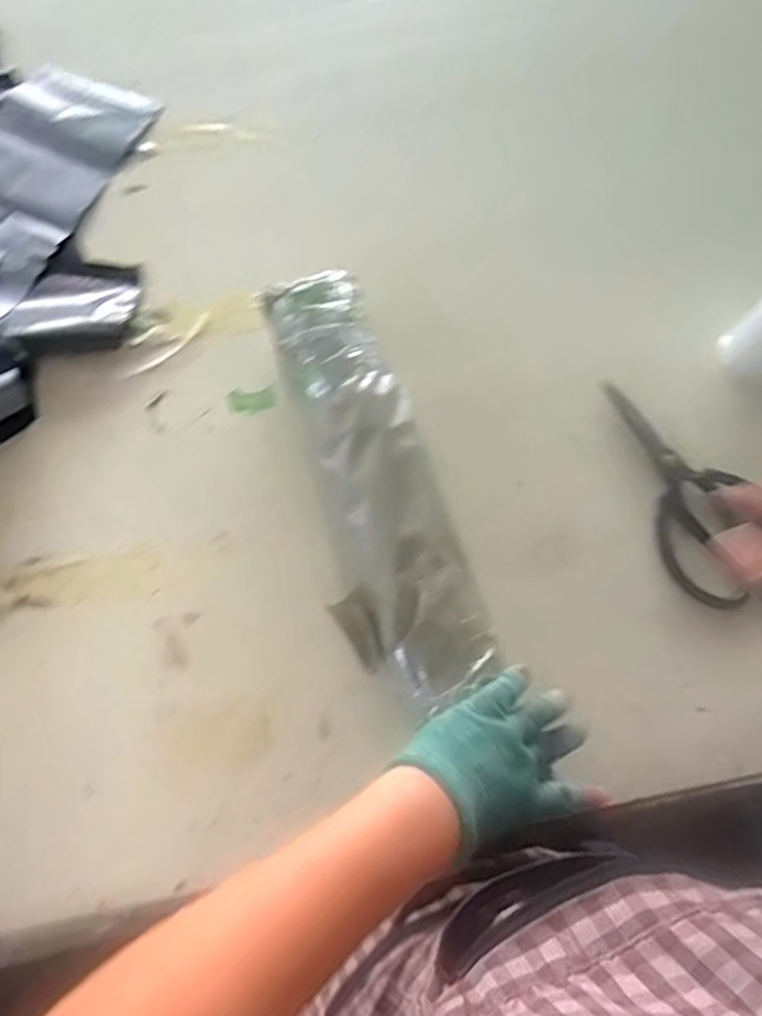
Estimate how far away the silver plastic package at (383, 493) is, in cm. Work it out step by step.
Edges: (285, 284), (443, 708)
Actual size: about 36.5 cm
Size in pixels = sqrt((443 - 285)^2 + (708 - 284)^2) = 452 px
Focal length: about 690 px
Depth = focal length * actual size / size in pixels = 690 * 36.5 / 452 = 55.7 cm
